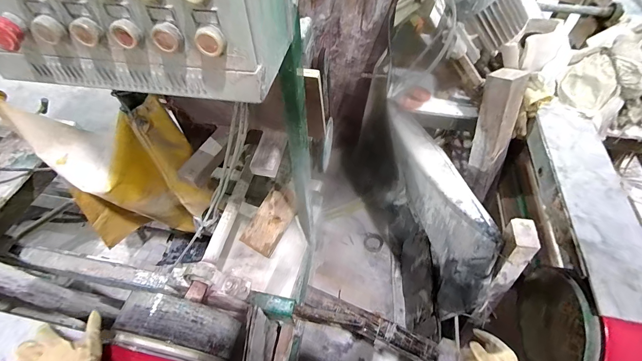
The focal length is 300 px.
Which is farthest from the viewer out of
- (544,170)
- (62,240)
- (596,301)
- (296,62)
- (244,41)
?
(62,240)

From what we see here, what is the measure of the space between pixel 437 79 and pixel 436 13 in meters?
0.286

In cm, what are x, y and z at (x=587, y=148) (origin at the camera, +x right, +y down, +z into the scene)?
(73.2, -8.8, 83.4)

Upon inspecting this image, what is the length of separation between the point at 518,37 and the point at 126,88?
99.6 centimetres

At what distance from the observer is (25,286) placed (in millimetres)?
792

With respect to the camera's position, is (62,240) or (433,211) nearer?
(433,211)

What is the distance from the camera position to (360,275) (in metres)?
1.381

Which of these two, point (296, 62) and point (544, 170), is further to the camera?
point (544, 170)

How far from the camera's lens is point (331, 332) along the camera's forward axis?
125.5 centimetres

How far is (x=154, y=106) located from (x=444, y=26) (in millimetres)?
808

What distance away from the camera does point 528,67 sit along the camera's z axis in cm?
87.7

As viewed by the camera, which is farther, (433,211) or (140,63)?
(433,211)

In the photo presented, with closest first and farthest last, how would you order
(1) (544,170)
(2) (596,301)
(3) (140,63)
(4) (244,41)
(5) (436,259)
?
(4) (244,41), (3) (140,63), (2) (596,301), (1) (544,170), (5) (436,259)

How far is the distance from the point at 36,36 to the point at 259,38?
27.8 cm

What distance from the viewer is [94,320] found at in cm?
55.7

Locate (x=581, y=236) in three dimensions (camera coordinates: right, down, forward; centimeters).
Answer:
(58.8, 12.7, 68.3)

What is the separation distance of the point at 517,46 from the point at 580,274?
2.013 ft

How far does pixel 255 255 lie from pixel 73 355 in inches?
22.14

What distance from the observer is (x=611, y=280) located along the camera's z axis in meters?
0.610

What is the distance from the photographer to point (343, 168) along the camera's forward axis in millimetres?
1676

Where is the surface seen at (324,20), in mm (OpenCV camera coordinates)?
(14, -594, 1124)

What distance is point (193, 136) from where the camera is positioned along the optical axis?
4.219 ft

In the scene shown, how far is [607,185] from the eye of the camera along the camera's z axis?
0.767 metres
